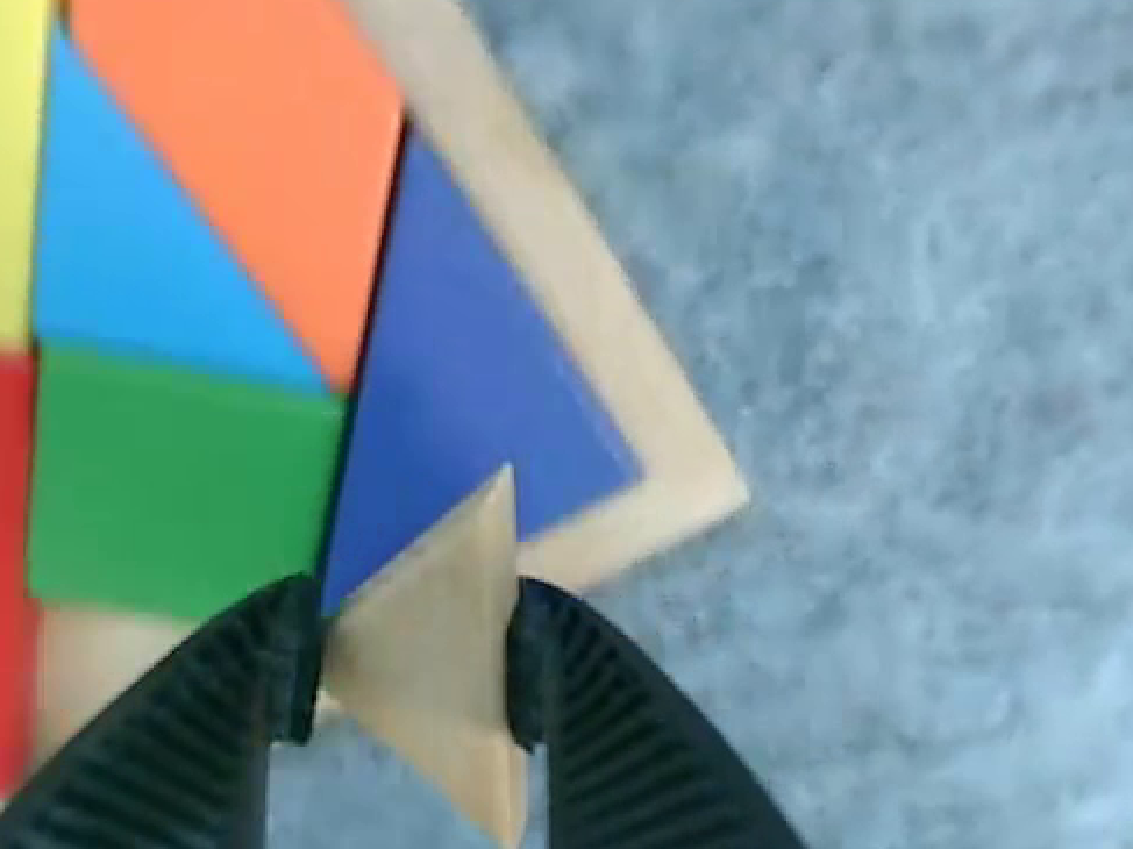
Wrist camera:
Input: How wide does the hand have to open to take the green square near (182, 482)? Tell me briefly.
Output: 35 mm, roughly.
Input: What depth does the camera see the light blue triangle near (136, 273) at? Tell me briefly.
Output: 116 mm from the camera.
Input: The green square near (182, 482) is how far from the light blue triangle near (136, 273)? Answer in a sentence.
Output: It comes to 26 mm.
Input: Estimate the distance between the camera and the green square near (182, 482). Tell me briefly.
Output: Looks like 125 mm.
